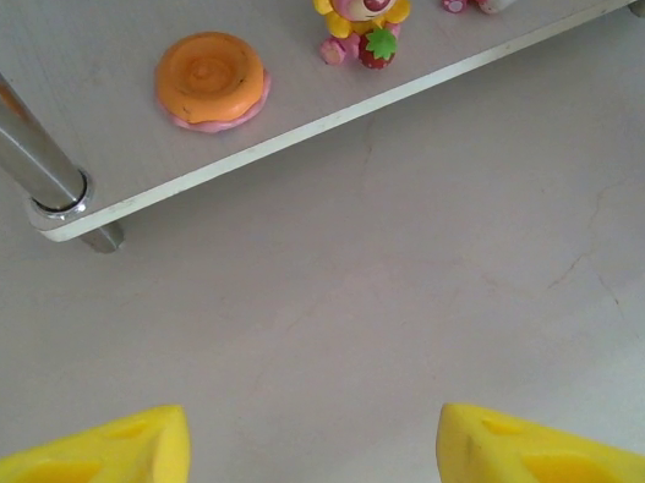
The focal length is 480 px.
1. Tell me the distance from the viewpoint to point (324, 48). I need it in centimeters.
27.3 cm.
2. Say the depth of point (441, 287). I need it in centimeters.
30.7 cm.
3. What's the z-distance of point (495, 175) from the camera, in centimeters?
33.9 cm.
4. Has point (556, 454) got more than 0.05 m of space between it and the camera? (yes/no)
Yes.
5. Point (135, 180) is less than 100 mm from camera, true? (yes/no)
No.
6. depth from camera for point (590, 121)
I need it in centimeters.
36.2 cm.
